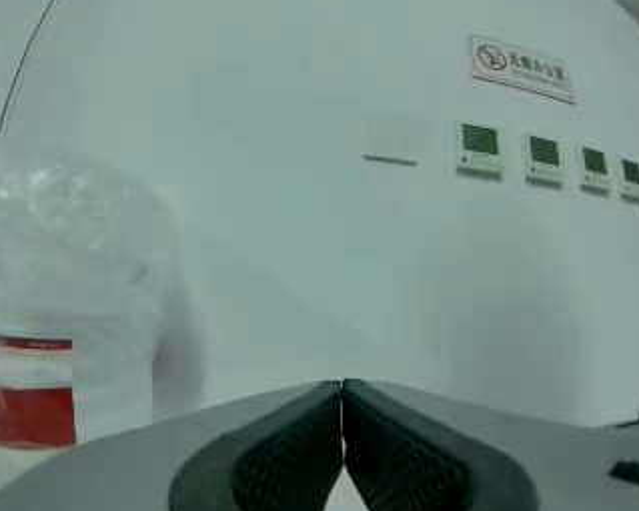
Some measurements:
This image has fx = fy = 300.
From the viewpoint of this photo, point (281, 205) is 43.2 centimetres away.
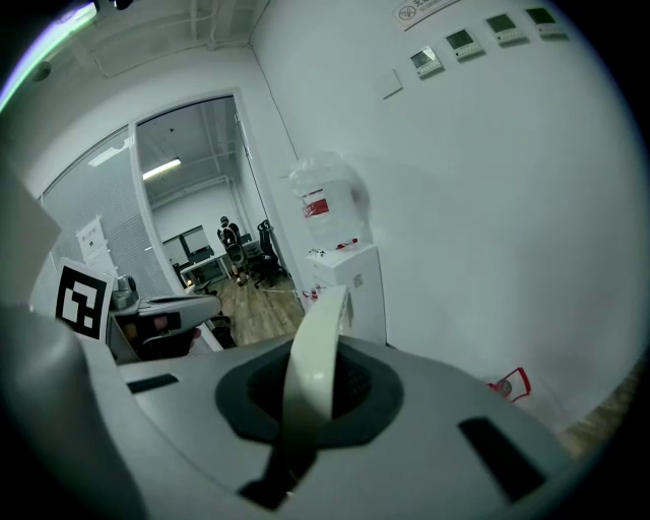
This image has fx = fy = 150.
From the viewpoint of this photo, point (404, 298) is 70.1 centimetres away.
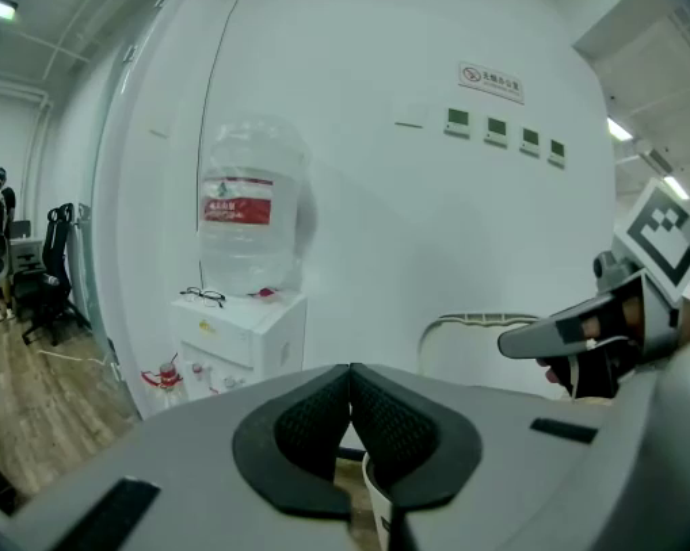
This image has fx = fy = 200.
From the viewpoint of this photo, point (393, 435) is 7.2 centimetres away.
